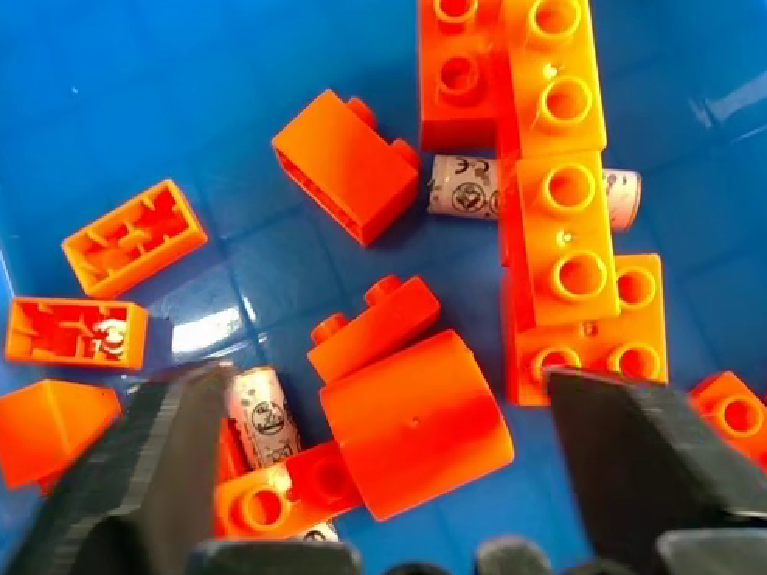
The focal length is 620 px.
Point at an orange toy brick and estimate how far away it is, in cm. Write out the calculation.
Position in the image: (360, 177)
Edges: (300, 113), (403, 212)
Span in pixels = sqrt((403 - 300)^2 + (212 - 113)^2) = 143 px
Actual span: about 3.2 cm
Depth = focal length * actual span / span in pixels = 620 * 3.2 / 143 = 13.9 cm
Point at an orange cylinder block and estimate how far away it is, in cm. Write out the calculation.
Position in the image: (416, 421)
Edges: (344, 458), (490, 391)
Span in pixels = sqrt((490 - 344)^2 + (458 - 391)^2) = 161 px
Actual span: about 2.9 cm
Depth = focal length * actual span / span in pixels = 620 * 2.9 / 161 = 11.2 cm
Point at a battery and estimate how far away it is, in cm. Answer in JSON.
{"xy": [465, 190], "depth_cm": 13.6}
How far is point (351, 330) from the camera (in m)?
0.132
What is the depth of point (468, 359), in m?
0.113
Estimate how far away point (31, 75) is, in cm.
16.3
